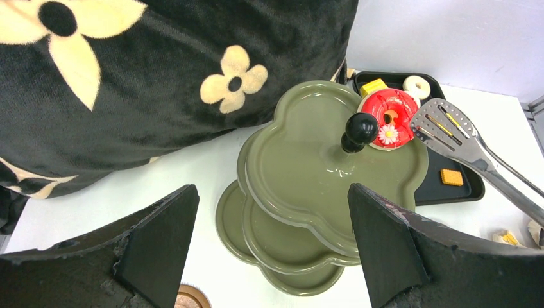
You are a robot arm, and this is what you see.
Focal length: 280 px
If one sentence says the knob is not left of centre and another says the knob is not right of centre, which sentence is wrong, the second or the first? Return JSON.
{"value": "the second"}
With the camera turning rightward, would whatever is at the centre of the current view leave the shot earlier or later than the knob? Return JSON.
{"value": "earlier"}
